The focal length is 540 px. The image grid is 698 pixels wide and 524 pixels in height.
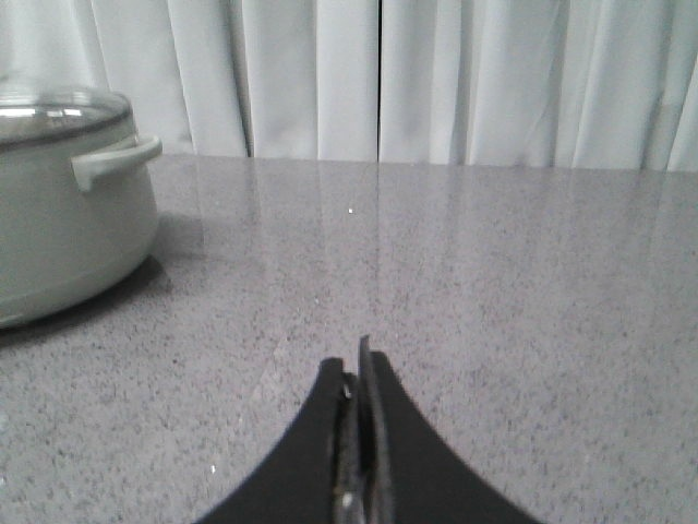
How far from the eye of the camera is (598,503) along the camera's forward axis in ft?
0.834

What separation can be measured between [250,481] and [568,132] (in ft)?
2.462

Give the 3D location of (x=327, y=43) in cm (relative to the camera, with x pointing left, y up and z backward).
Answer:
(2.4, 27.6, -72.3)

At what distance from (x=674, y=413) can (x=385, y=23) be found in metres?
0.565

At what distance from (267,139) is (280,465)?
0.758 m

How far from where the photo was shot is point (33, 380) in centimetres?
34.2

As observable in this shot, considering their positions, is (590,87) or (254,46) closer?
(590,87)

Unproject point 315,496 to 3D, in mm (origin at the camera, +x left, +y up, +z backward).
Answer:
(4, -30, -66)

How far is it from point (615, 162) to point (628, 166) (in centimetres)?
1.8

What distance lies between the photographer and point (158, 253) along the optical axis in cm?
51.0

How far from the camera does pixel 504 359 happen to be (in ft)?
1.162

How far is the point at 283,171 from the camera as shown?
745 mm

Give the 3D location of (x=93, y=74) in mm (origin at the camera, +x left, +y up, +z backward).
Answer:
(369, 255, -793)

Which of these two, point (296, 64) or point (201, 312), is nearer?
point (201, 312)

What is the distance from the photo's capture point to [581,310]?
409 mm

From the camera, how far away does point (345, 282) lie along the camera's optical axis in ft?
1.488

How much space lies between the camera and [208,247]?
52.1cm

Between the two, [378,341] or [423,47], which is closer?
[378,341]

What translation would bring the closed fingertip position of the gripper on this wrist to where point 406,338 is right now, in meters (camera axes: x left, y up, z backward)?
(-0.040, -0.031, -0.261)

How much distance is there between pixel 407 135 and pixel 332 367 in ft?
2.266

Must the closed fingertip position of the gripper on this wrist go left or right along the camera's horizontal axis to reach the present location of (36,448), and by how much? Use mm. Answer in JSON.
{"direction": "left", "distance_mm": 169}

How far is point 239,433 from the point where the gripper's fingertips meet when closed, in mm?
204

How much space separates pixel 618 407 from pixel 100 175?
35.9 cm

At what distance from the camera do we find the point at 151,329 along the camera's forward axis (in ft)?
1.291

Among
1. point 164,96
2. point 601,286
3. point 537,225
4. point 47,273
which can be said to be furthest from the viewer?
point 164,96

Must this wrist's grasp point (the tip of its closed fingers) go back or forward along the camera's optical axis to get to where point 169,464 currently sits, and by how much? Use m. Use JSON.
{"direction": "forward", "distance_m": 0.163}

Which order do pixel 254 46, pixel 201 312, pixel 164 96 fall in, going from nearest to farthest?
pixel 201 312, pixel 254 46, pixel 164 96
